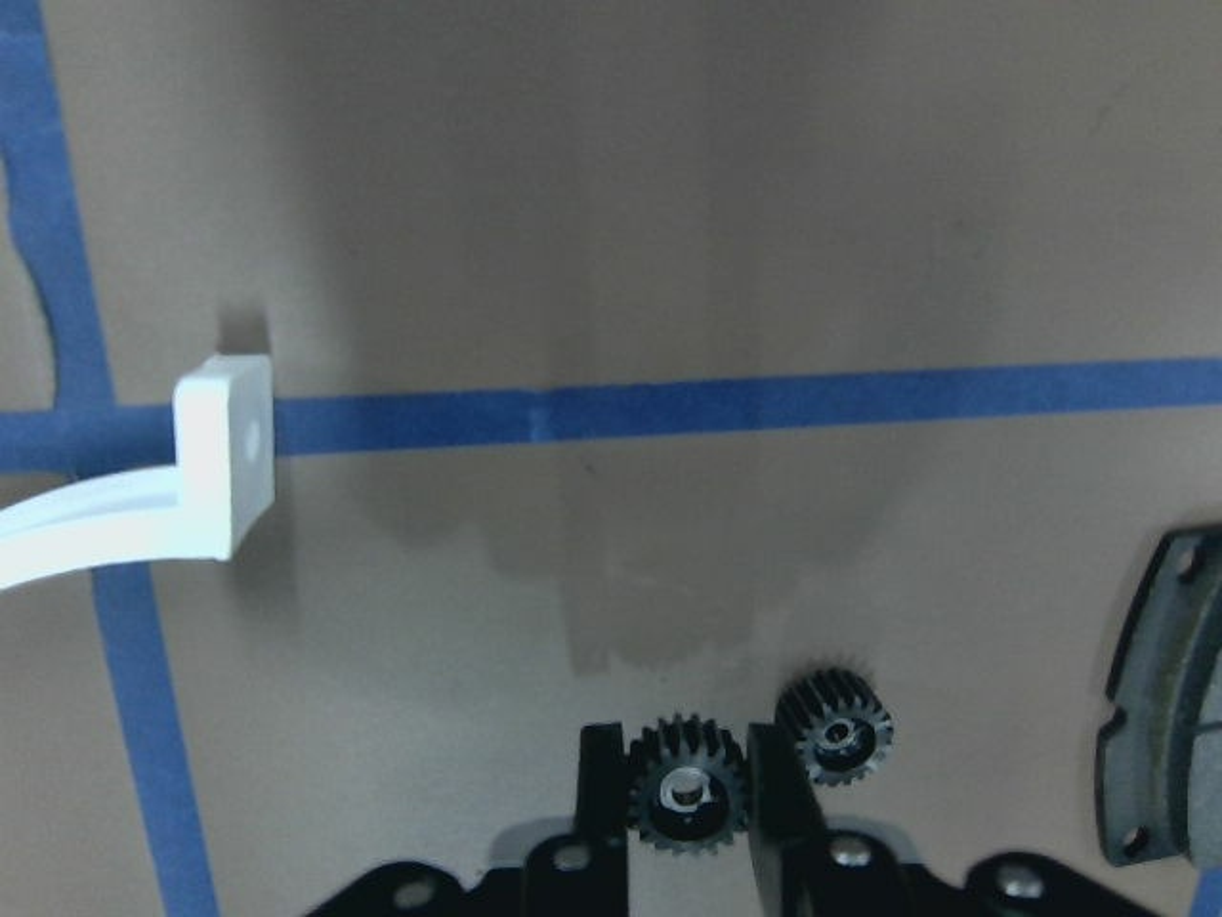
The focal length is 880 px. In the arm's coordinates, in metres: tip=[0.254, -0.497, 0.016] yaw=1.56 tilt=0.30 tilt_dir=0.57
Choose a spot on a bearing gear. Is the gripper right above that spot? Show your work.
Bearing gear: pixel (690, 784)
Where the gripper would land: (682, 772)
Gap right in the picture ≈ 0.001 m
Gap up in the picture ≈ -0.002 m
Picture right, in the arm's axes = (cos(yaw), sin(yaw)) = (cos(1.56), sin(1.56)) = (0.011, 1.000)
Picture up, in the arm's axes = (-sin(yaw), cos(yaw)) = (-1.000, 0.011)
Move = gap right · picture right + gap up · picture up = 0.001 · (0.011, 1.000) + (-0.002) · (-1.000, 0.011) = (0.002, 0.001) m
Goal = tip + move = (0.254, -0.497) + (0.002, 0.001) = (0.256, -0.496) m
Length of the move = √(0.002² + 0.001²) = 0.002 m
Lined up (within 0.02 m)? 0.002 < 0.02, so yes
